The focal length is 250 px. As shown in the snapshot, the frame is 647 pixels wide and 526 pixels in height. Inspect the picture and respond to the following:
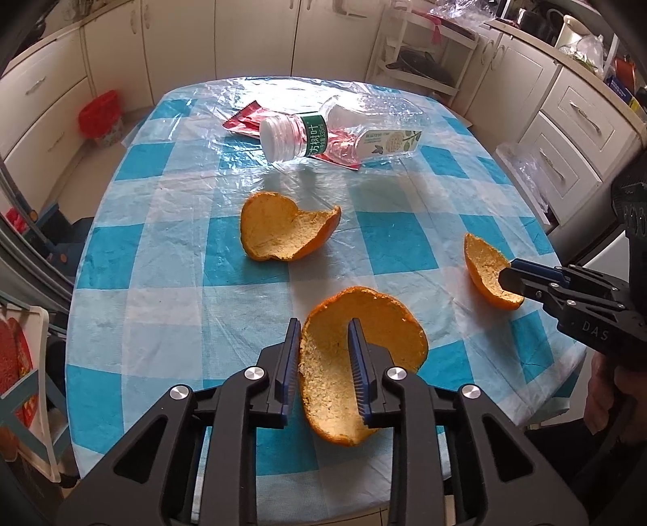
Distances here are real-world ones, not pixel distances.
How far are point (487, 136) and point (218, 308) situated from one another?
1.09m

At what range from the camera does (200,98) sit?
26.0 cm

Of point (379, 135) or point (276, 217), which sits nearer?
point (276, 217)

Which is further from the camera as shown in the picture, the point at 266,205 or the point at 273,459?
the point at 266,205

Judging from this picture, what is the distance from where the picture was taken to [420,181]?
0.747ft

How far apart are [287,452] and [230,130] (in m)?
0.27

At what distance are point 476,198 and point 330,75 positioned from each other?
1121 millimetres

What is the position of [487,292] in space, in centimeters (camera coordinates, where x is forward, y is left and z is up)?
(15.8, -12.5, -2.2)

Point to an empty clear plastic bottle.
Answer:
[344, 134]

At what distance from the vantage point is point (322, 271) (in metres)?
0.16

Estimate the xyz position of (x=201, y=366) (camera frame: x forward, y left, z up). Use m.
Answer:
(0.118, 0.066, -0.057)

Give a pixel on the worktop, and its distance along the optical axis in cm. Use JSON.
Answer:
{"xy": [161, 211], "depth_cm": 16.5}

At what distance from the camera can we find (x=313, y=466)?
9.8 cm

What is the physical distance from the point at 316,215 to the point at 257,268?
5.5 centimetres

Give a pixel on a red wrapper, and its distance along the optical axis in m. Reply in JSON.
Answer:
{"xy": [246, 119], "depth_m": 0.232}

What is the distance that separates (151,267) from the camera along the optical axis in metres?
0.14

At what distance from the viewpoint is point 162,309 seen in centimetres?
12.9

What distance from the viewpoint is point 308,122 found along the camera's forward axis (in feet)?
0.57

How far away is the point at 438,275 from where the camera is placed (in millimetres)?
172

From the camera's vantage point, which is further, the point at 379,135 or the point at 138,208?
the point at 379,135
